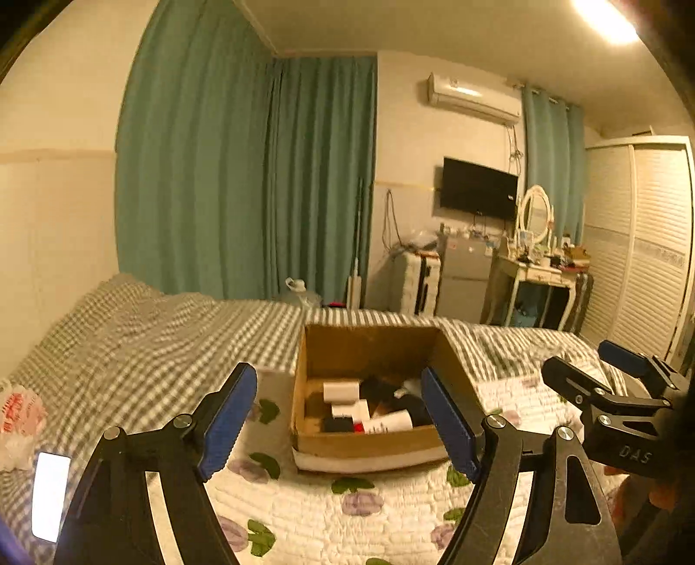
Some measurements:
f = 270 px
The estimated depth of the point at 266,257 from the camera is 230.0 cm.
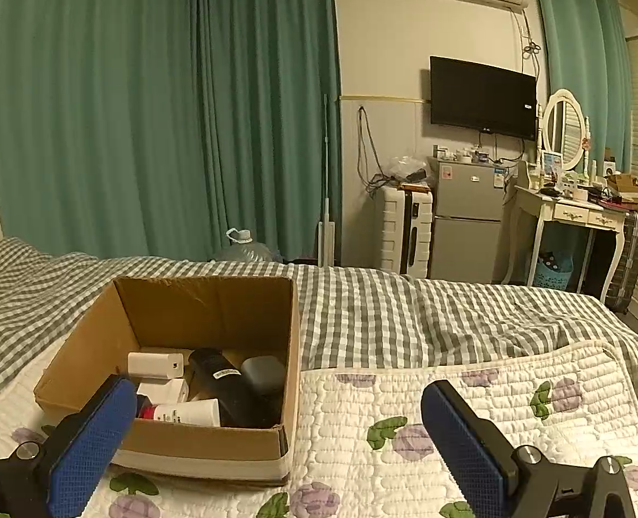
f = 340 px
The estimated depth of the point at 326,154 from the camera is 215.4 cm.
